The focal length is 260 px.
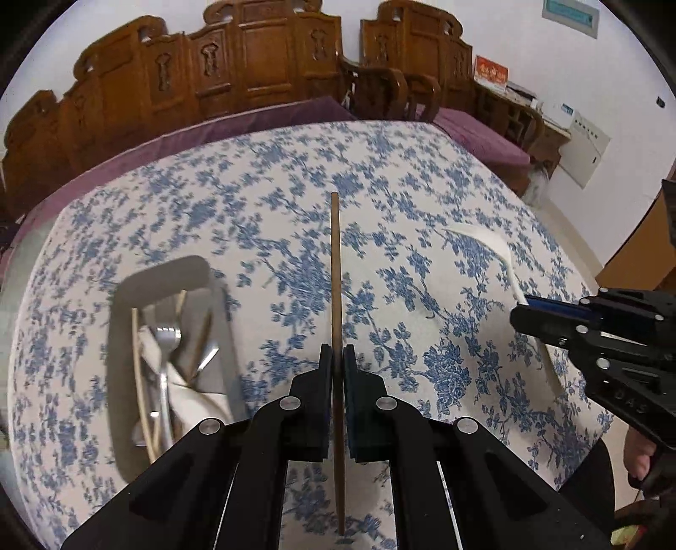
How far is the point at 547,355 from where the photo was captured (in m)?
0.12

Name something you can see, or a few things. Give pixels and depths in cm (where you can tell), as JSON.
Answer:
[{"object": "brown chopstick", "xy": [335, 262]}, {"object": "table", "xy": [422, 177], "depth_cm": 42.2}]

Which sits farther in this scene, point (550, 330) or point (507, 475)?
point (550, 330)

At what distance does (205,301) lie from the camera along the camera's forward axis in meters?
0.26

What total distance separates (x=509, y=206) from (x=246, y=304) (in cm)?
48.8

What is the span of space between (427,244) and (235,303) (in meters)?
0.25

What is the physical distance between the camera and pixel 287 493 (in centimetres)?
16.5

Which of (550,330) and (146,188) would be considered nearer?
(550,330)

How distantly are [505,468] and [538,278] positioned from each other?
376 mm

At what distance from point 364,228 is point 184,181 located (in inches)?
13.57

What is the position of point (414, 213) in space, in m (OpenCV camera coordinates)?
(0.112, -0.109, 0.360)

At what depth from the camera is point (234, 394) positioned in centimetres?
20.4

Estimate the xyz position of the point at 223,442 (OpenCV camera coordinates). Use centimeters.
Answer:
(-3.4, 4.6, 6.2)

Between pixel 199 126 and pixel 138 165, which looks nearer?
pixel 138 165

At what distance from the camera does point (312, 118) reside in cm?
82.4

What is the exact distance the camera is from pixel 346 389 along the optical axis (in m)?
0.09

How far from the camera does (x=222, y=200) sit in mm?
358

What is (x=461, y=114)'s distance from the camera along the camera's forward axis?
1049mm
